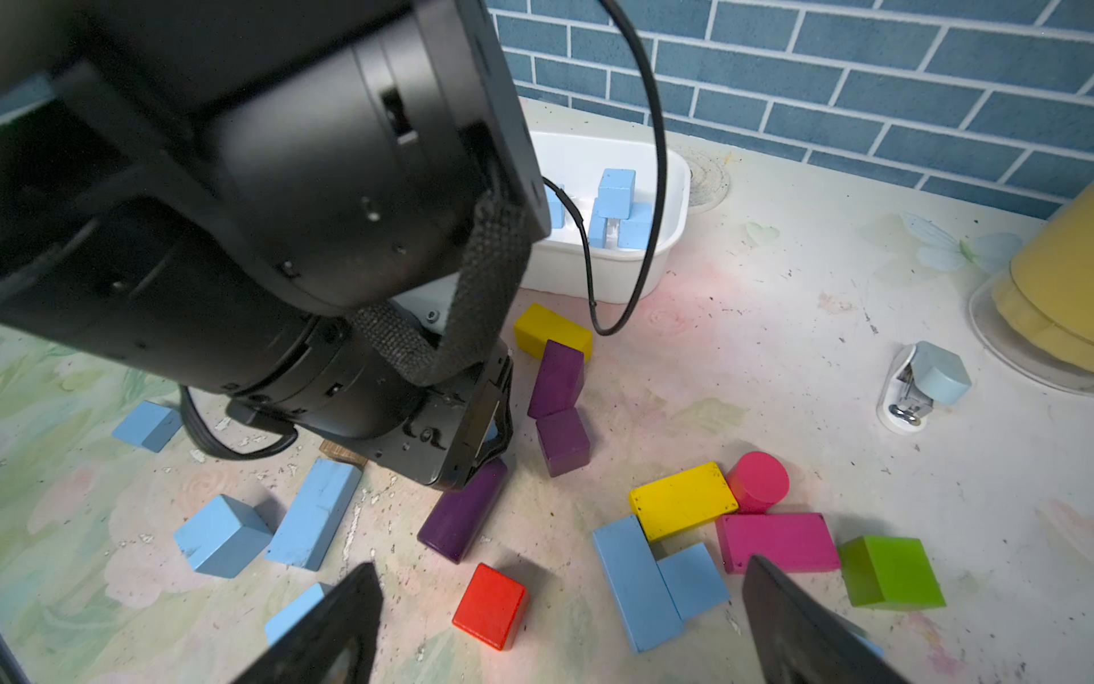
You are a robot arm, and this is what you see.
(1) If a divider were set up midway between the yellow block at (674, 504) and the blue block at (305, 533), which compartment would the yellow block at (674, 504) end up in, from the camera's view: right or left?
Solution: Right
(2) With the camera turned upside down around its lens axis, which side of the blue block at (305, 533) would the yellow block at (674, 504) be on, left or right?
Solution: Left
